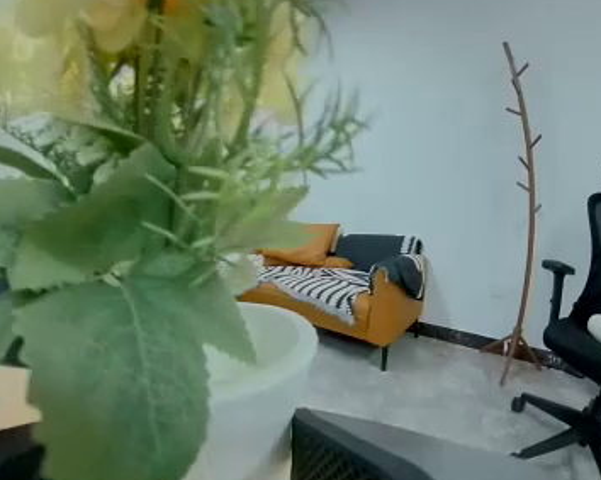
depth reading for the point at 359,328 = 1.23 metres
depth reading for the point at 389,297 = 1.20 metres
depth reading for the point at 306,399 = 0.97 metres
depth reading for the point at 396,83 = 1.69 metres
